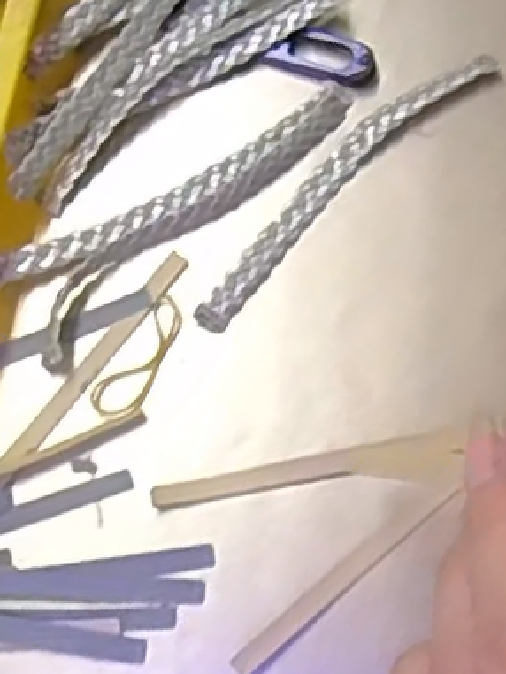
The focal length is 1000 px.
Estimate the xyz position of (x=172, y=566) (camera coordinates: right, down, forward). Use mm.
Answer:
(-30, 86, 378)

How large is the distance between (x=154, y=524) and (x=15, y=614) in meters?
0.060

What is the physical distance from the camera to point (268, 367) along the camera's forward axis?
15.75 inches

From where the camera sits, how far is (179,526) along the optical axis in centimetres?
38.3

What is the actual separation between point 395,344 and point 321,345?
0.030 metres

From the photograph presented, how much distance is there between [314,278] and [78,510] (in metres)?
0.131

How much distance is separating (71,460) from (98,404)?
0.024 metres

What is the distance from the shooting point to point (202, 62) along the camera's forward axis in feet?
1.431

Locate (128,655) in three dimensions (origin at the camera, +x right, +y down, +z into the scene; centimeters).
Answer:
(-4.6, 11.7, 37.0)

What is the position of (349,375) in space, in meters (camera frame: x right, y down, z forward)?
(0.038, 0.015, 0.396)

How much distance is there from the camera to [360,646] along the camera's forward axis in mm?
373

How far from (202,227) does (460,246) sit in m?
0.107

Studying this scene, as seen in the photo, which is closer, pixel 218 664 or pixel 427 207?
pixel 218 664

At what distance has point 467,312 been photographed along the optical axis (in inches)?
15.57

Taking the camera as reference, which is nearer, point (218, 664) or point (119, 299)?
point (218, 664)

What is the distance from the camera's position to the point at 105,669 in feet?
1.214

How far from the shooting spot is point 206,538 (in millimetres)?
381

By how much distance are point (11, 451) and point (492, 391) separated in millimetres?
190

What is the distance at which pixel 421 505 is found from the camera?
376 mm

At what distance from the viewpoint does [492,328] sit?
392 millimetres
